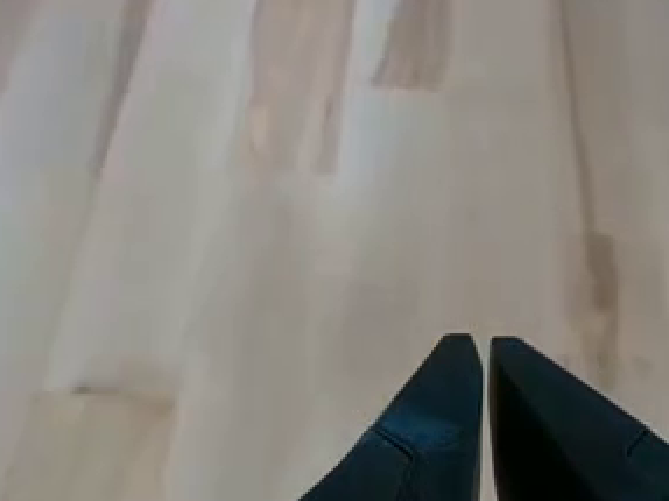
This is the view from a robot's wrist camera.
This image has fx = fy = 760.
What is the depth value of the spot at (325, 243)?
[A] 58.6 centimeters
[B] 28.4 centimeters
B
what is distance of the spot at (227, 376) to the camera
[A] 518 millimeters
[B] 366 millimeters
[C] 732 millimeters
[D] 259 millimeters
D
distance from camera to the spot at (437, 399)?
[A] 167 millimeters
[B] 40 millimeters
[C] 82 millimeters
C
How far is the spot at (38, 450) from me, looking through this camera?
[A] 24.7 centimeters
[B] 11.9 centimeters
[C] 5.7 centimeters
A
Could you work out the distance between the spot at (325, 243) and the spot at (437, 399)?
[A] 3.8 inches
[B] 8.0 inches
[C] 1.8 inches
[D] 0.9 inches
B
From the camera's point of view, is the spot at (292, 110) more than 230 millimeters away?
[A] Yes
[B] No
A
